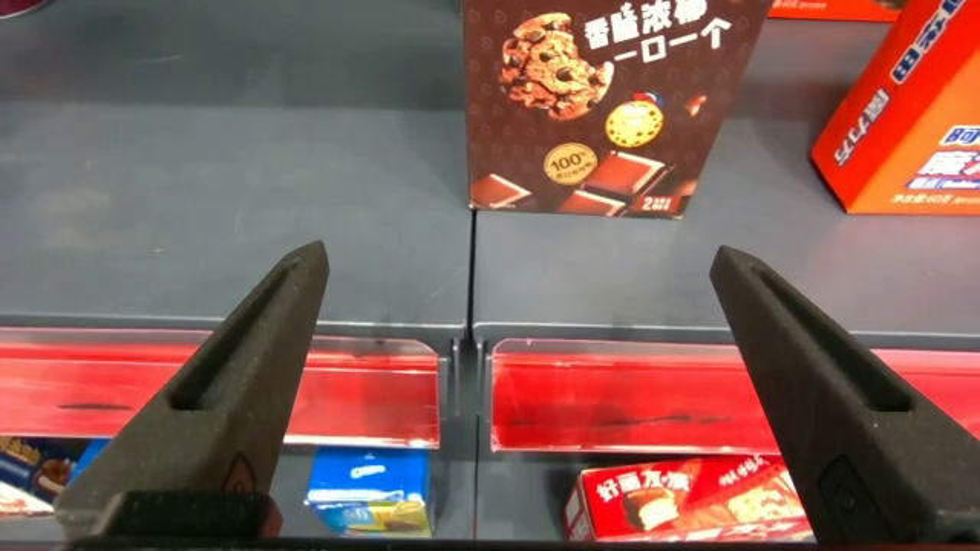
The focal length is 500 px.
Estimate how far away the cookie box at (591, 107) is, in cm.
17.9
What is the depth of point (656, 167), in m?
0.198
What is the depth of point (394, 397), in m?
0.184
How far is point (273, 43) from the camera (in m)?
0.303
